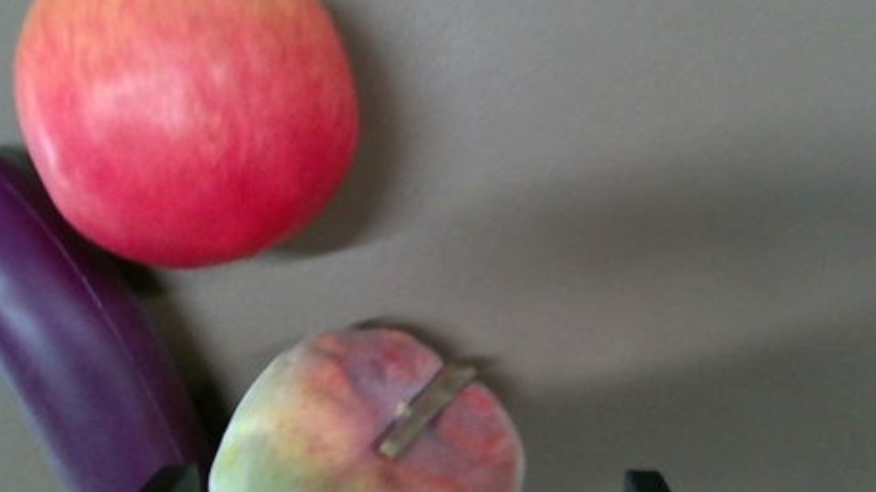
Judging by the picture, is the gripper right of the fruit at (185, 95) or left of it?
Right.
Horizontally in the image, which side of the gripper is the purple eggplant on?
Left.
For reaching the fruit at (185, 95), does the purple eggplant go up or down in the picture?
Up.
